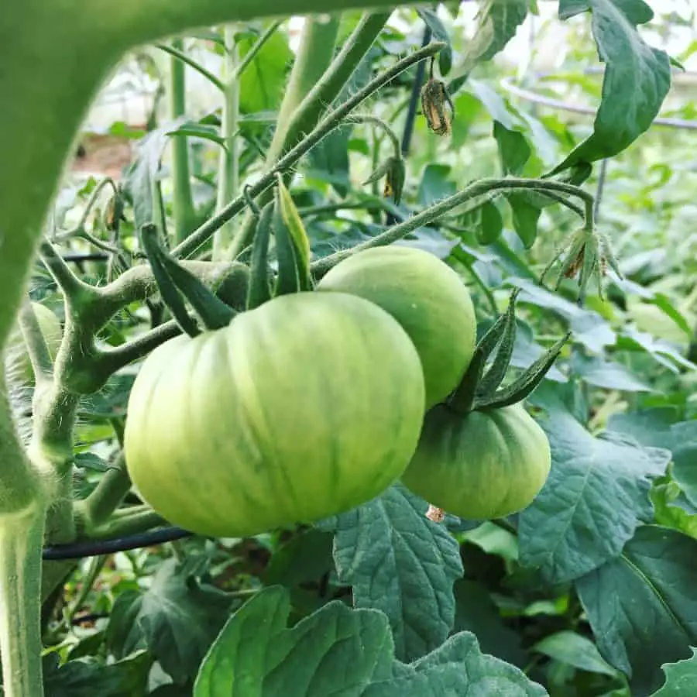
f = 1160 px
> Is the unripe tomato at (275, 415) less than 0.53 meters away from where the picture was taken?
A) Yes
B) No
A
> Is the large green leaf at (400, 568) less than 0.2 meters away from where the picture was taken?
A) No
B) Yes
A
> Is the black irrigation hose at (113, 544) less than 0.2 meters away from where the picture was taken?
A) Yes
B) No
B
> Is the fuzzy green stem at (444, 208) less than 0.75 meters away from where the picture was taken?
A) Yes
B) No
A
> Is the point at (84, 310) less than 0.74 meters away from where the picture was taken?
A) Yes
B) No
A
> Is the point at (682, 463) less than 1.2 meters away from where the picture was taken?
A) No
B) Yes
B
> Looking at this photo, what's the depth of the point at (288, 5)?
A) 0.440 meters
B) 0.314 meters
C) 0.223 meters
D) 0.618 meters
C
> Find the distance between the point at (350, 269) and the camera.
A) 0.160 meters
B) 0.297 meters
B
